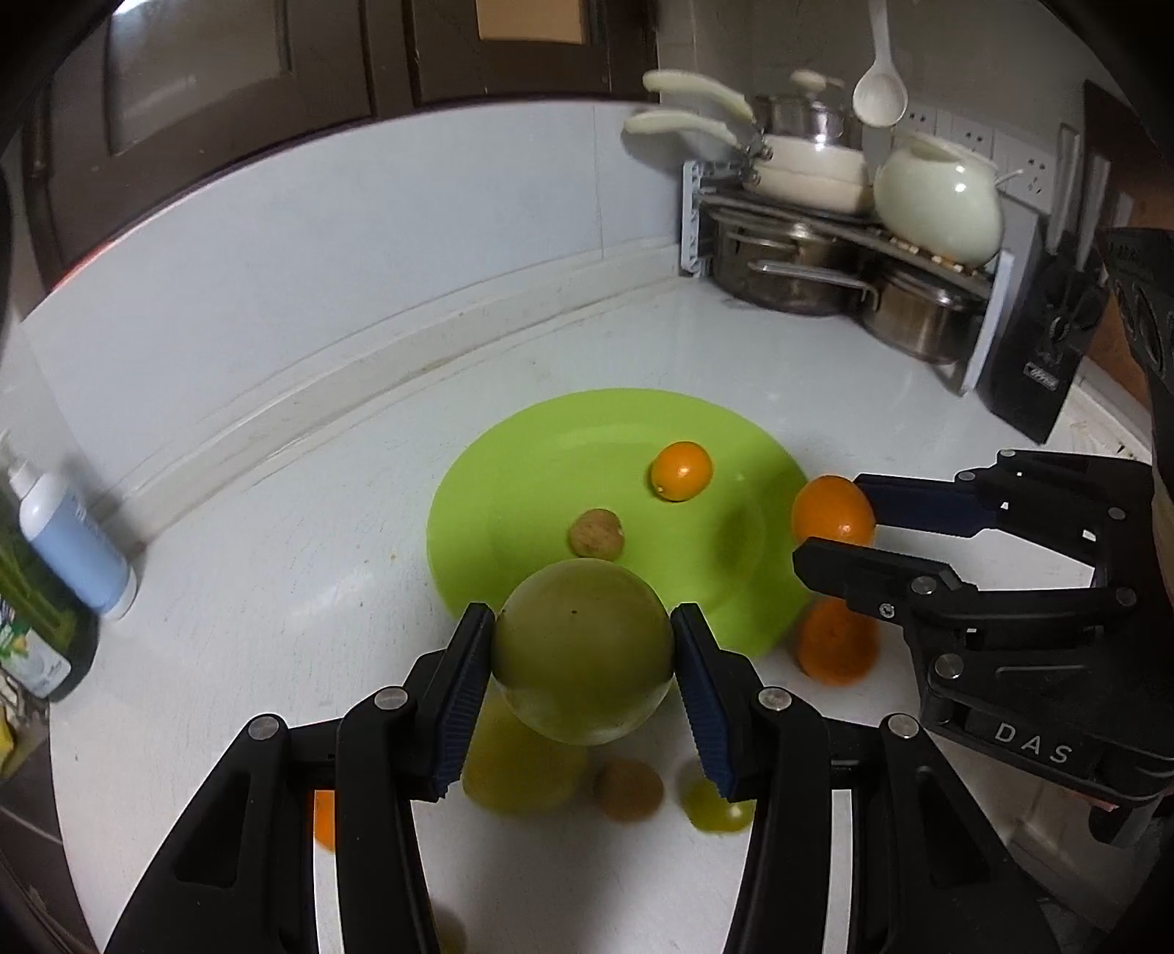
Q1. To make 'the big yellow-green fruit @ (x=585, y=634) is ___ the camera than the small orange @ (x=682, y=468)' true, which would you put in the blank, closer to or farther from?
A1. closer to

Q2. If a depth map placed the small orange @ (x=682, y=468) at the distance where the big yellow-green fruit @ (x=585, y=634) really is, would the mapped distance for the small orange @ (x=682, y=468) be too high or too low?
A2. too low

